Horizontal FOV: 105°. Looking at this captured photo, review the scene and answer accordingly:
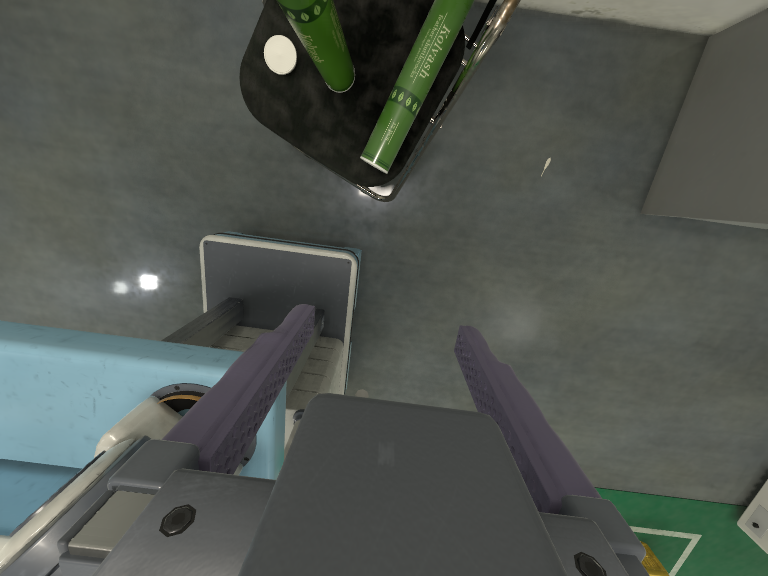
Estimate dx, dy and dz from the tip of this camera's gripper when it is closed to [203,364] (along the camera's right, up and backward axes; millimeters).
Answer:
(-197, -60, -151)

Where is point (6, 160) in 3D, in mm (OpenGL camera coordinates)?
(-1495, 505, -1163)

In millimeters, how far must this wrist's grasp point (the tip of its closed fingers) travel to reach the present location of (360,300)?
1143

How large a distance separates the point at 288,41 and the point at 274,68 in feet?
0.20

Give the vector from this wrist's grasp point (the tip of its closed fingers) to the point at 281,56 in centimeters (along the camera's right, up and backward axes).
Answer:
(-22.2, 52.1, -46.4)

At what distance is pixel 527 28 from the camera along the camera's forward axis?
3.244ft

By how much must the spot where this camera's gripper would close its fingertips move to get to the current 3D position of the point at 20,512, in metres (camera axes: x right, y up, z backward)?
(-0.397, -0.221, -0.153)

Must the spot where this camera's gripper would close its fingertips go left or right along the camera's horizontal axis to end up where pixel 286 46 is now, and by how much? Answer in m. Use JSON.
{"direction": "left", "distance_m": 0.209}

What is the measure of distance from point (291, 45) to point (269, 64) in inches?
2.42

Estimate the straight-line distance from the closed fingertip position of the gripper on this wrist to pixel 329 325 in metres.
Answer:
0.96

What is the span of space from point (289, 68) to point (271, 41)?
59 mm

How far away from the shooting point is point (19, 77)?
3.520 ft

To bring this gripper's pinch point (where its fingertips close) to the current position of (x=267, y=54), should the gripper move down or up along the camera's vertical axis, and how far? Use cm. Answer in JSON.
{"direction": "up", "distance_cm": 52.5}

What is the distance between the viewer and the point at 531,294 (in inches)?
50.19

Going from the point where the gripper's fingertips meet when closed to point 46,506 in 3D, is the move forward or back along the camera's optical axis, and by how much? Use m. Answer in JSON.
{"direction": "forward", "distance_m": 0.034}

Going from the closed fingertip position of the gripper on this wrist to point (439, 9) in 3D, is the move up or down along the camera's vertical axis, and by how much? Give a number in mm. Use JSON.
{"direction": "up", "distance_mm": 552}

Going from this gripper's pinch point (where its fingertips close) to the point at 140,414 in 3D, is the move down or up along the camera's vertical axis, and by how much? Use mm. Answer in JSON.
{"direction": "down", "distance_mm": 104}

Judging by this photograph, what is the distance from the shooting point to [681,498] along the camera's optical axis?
160.5 cm

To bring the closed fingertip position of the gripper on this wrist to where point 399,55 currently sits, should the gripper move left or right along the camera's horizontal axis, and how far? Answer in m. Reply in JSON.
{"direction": "right", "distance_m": 0.033}

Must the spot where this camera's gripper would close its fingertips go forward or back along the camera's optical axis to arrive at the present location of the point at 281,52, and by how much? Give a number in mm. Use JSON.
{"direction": "forward", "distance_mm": 462}
